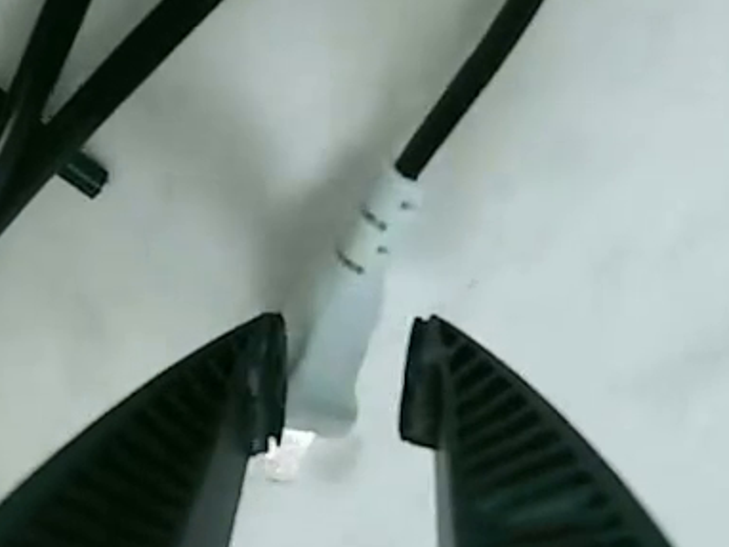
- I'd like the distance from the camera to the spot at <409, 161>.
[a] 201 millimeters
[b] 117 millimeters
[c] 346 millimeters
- b
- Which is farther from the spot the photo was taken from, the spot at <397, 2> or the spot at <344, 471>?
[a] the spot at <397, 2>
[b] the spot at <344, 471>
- b
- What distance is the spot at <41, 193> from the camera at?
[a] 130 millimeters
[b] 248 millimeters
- a
